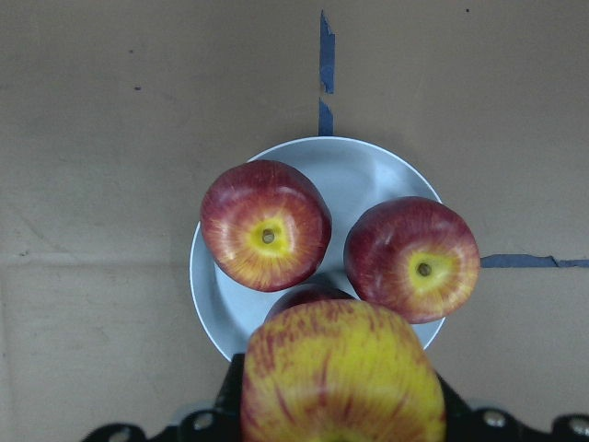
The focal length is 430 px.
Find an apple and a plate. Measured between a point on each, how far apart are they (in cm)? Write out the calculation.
Apple: at (340, 368), depth ≈ 11.5 cm
Plate: at (355, 170), depth ≈ 29.1 cm
Difference across the image ≈ 8.0 cm
Depth difference = 29.1 - 11.5 = 17.6 cm
Straight-line distance = √(difference across the image² + depth difference²) = √(8.0² + 17.6²) = 19.3 cm
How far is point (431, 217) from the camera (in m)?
0.24
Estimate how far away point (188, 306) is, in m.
0.31
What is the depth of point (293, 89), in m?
0.29
